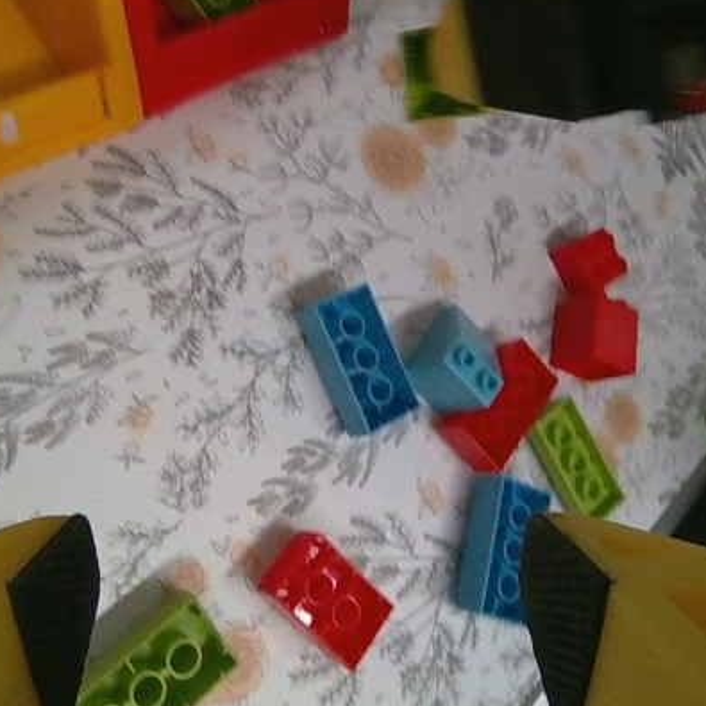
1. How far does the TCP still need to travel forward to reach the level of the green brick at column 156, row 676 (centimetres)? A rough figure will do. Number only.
9
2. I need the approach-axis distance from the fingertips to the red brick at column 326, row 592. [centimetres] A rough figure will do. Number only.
13
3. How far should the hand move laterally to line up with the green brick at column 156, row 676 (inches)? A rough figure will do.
2 left
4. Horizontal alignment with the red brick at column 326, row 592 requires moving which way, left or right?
right
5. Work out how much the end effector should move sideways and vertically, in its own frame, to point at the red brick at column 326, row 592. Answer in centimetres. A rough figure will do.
1 right, 16 down
